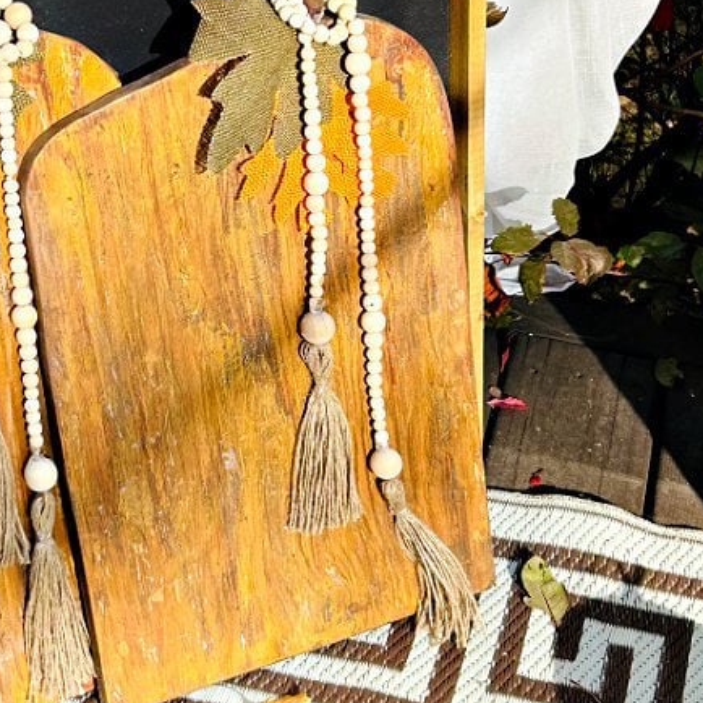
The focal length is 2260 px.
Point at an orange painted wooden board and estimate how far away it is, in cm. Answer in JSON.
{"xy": [242, 378], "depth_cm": 144.9}
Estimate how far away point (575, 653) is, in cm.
154.5
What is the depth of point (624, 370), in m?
1.875
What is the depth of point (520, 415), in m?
1.823
